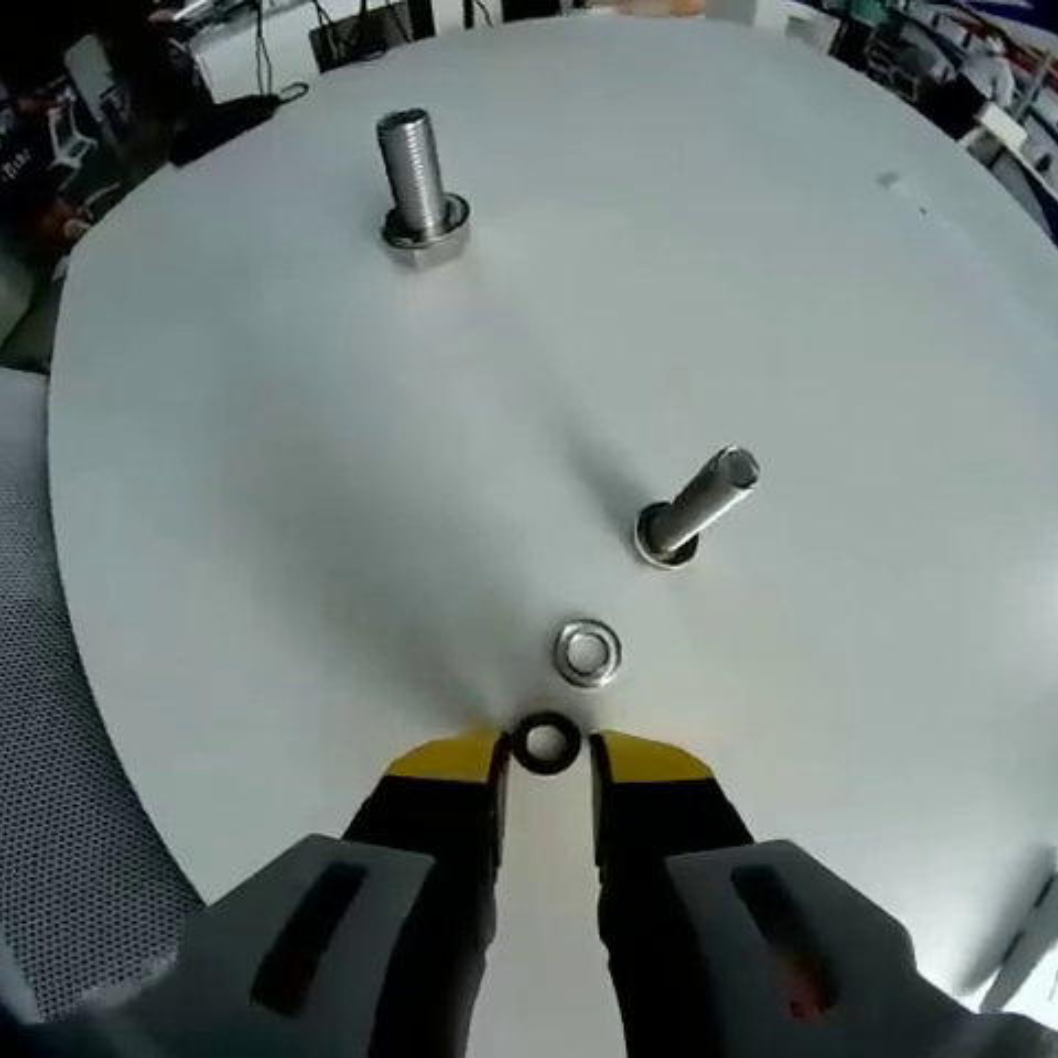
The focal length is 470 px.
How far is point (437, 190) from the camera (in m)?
0.13
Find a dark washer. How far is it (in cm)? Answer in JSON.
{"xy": [543, 743], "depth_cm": 11.8}
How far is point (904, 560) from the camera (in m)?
0.13
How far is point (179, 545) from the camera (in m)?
0.13
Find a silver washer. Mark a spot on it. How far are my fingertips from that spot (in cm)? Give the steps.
Where the fingertips would meet: pixel (568, 722), depth ≈ 12.8 cm
Silver washer: pixel (587, 651), depth ≈ 12.4 cm
Forward = object depth - fingertip depth = 12.4 - 12.8 = -0.4 cm
Right of the fingertips ≈ 0.4 cm
Down from the fingertips ≈ -2.3 cm
Total distance = sqrt(forward^2 + right^2 + down^2) = sqrt((-0.4)^2 + 0.4^2 + (-2.3)^2) = 2.4 cm
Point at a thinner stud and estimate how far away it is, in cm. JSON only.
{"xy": [695, 505], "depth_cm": 9.3}
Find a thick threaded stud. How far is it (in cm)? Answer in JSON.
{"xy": [422, 190], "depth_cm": 12.5}
